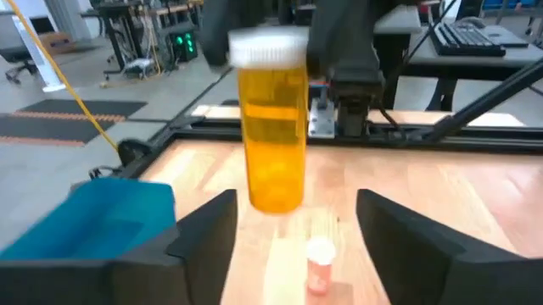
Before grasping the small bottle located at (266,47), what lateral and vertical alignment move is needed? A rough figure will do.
Needs 0 in left and 2 in up to point at the small bottle located at (266,47).
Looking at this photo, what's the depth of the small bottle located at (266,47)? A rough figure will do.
I'd estimate 3 in.
